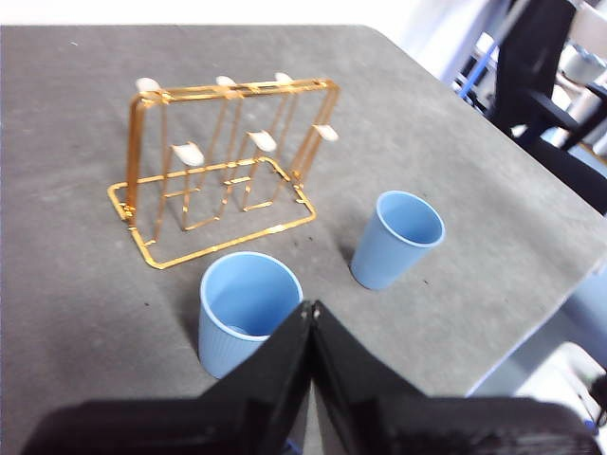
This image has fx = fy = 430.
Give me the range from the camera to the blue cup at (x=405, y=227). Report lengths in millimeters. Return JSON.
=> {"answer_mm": 505}
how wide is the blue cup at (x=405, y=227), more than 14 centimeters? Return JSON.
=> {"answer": false}
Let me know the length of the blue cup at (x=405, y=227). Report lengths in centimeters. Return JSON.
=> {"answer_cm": 12.3}
